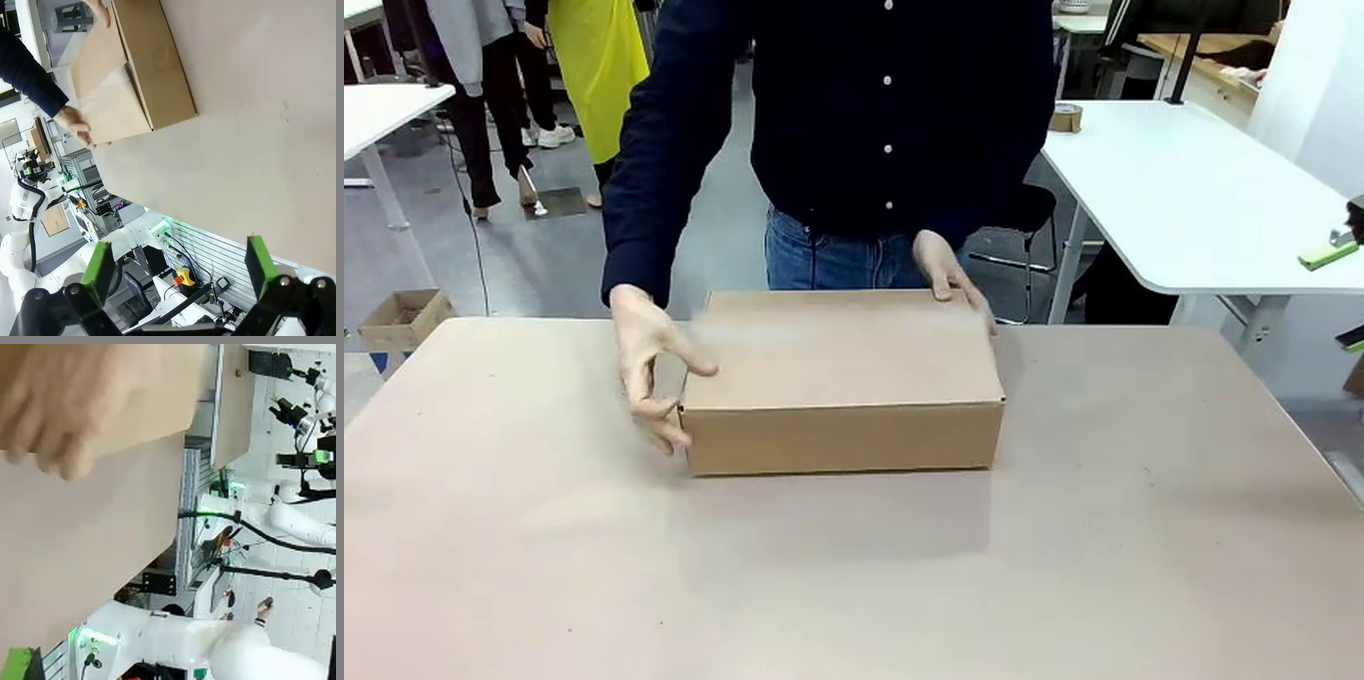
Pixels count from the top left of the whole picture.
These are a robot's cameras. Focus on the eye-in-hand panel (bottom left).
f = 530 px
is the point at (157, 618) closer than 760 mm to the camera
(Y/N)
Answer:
N
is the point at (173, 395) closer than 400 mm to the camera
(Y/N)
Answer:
N
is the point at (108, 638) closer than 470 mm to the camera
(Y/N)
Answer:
N
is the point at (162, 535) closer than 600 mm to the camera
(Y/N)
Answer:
N
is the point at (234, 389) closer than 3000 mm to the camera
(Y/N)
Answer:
Y
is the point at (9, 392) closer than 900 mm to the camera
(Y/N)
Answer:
Y
